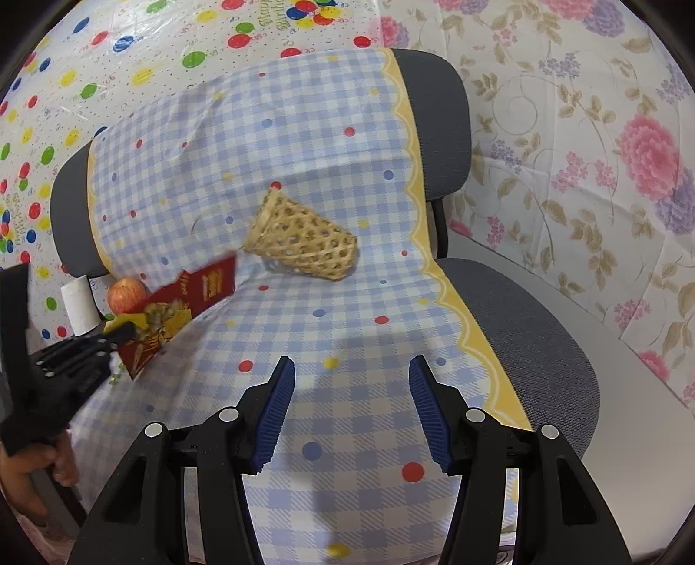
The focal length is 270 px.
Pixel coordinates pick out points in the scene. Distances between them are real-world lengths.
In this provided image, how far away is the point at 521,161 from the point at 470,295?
0.905ft

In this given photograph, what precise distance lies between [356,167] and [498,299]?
0.26 meters

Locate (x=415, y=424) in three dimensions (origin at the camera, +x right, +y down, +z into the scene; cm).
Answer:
(4.9, 9.7, 18.2)

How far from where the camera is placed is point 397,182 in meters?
0.36

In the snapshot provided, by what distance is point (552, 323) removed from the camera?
232mm

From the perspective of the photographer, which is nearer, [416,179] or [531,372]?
[531,372]

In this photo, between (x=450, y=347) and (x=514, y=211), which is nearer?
(x=450, y=347)

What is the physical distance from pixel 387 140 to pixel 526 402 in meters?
0.36

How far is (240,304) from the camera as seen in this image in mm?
329

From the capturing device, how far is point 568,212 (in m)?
0.30

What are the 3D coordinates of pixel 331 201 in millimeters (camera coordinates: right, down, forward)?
(-28, -137, 370)

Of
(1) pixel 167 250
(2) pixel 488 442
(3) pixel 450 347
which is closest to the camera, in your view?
(2) pixel 488 442

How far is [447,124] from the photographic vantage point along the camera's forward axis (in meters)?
0.32

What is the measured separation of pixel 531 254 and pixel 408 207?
0.816ft

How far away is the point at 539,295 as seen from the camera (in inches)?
16.17

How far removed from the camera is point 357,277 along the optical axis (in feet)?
1.24

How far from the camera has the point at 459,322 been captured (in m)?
0.27

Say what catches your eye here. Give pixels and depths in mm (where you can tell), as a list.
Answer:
- red wrapper (182, 304)
- woven basket (300, 237): 326 mm
- checked cloth (347, 304): 323 mm
